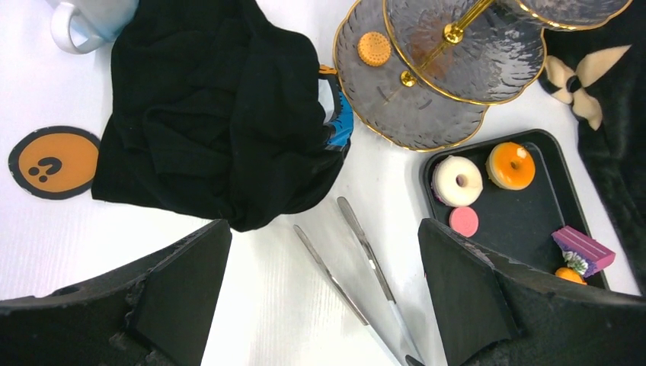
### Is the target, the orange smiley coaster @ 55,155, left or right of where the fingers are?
left

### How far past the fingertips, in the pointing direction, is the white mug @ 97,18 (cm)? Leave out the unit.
27.4

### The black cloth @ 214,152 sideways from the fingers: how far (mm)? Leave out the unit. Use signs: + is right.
-118

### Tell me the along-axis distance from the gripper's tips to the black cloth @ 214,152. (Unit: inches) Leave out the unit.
6.6

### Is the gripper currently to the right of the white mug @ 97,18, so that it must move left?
Yes

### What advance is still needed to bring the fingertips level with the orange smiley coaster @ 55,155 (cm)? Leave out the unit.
17.3

